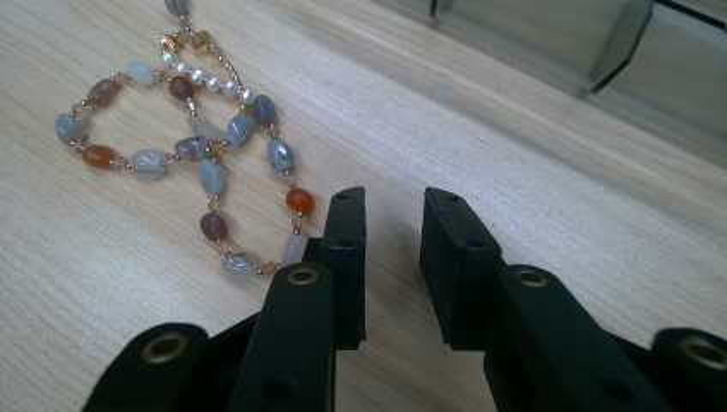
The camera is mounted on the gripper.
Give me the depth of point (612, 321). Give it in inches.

4.3 in.

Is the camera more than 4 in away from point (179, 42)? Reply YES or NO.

YES.

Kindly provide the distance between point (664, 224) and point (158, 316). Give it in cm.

15.9 cm.

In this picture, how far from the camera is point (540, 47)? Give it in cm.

13.4 cm.

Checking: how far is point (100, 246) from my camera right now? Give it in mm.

117 mm.

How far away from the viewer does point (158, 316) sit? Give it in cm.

11.1 cm.

